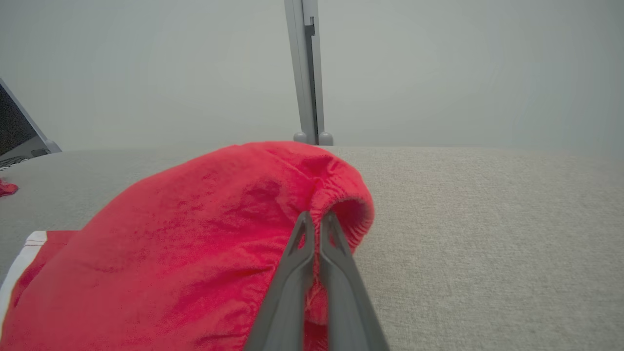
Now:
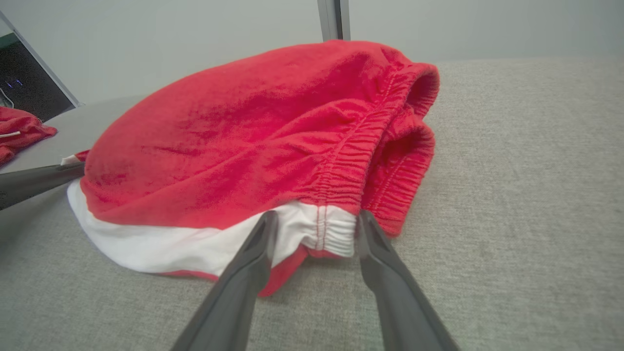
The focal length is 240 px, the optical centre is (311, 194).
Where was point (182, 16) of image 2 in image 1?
[165, 73]
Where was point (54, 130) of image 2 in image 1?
[15, 188]
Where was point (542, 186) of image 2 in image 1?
[470, 303]
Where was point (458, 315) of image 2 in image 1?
out of view
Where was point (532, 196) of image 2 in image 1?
[461, 314]
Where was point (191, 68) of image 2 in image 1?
[170, 118]
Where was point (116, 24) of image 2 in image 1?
[98, 72]
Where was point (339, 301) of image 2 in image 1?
out of view
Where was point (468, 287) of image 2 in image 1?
out of view
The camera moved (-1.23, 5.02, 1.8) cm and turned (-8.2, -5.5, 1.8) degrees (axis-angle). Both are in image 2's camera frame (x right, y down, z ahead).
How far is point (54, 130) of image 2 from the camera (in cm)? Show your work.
Same point in image 1: (15, 188)
Lens distortion: too large to triangulate
Depth ≈ 34.5 cm
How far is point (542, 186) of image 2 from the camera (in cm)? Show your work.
Same point in image 1: (470, 303)
Lens distortion: too large to triangulate
Depth ≈ 13.3 cm
